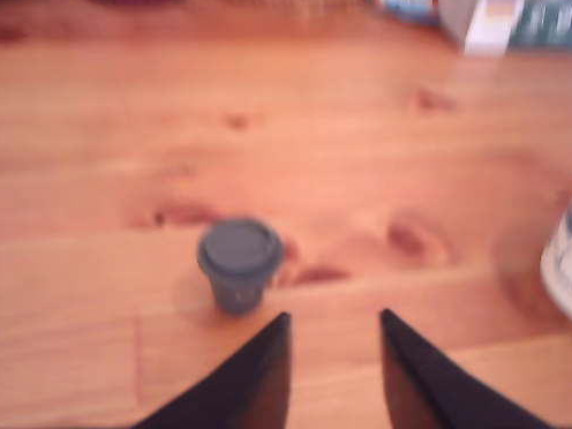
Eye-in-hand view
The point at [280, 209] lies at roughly 0.303 m from the camera.
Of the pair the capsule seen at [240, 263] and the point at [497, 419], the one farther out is the capsule seen at [240, 263].
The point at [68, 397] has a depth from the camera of 0.220 m.
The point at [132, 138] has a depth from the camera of 0.333 m.
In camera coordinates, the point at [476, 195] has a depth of 0.326 m.
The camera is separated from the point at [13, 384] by 0.222 m.
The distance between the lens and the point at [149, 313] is 0.249 m.
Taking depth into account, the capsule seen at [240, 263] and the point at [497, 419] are 0.146 m apart.
